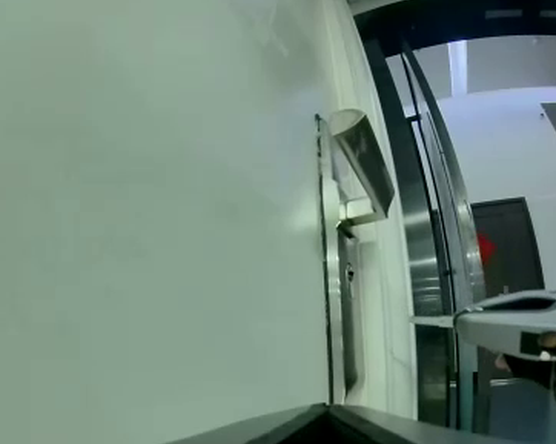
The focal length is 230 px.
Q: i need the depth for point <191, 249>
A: Estimated at 11 cm.
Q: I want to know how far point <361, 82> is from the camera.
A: It's roughly 44 cm from the lens.
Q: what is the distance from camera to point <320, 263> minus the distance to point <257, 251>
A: About 6 cm.
